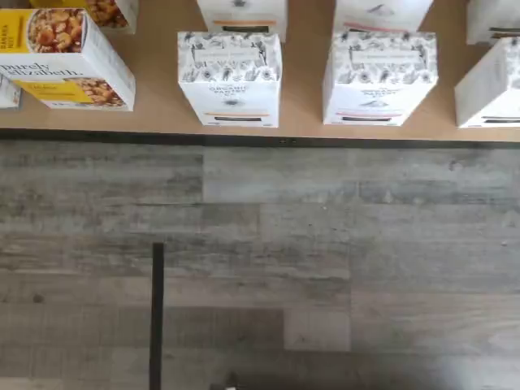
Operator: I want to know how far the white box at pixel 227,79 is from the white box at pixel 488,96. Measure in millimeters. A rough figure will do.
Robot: ~333 mm.
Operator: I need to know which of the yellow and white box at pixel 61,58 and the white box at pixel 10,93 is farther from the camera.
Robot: The white box.
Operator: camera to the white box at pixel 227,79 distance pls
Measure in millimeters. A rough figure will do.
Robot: ~587 mm.
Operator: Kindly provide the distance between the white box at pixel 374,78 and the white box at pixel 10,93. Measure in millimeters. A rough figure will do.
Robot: ~542 mm.
